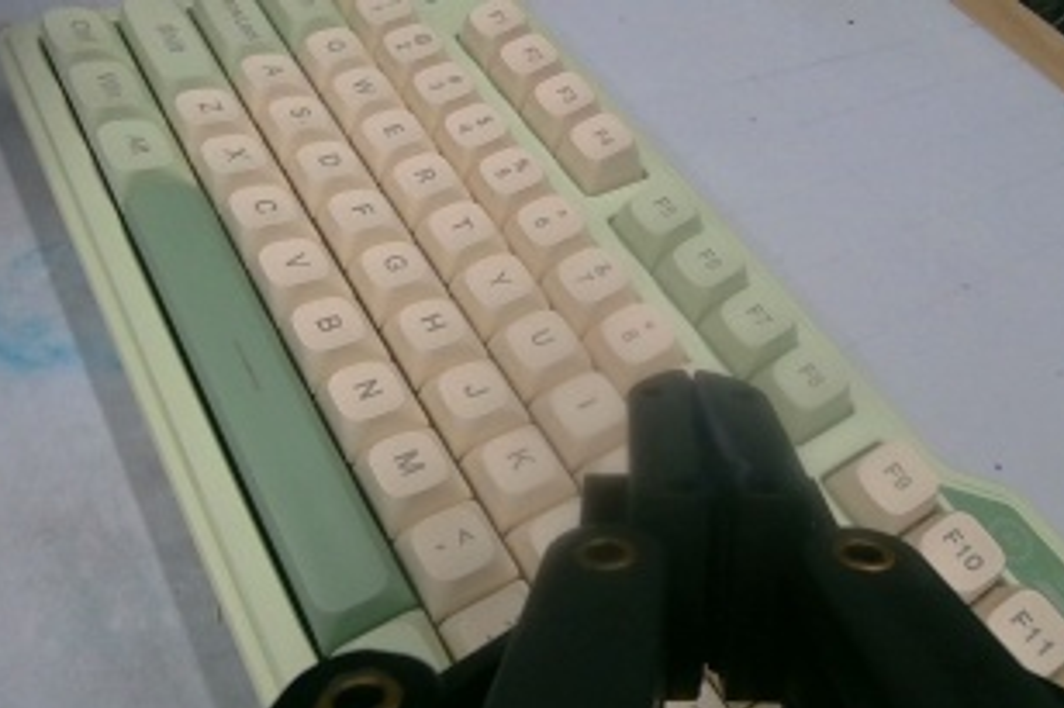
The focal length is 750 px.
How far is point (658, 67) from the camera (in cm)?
28.9
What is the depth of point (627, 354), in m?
0.164
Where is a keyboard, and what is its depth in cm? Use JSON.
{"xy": [405, 250], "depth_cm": 17.2}
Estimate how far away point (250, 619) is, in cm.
13.2
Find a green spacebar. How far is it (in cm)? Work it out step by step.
Position in the image: (329, 543)
Opposite edges: (216, 421), (299, 380)
Span in pixels = sqrt((299 - 216)^2 + (421 - 380)^2) = 93 px
Real span: about 1.7 cm
Depth = focal length * real span / span in pixels = 750 * 1.7 / 93 = 13.7 cm
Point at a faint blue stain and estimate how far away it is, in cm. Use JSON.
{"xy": [25, 322], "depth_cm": 17.5}
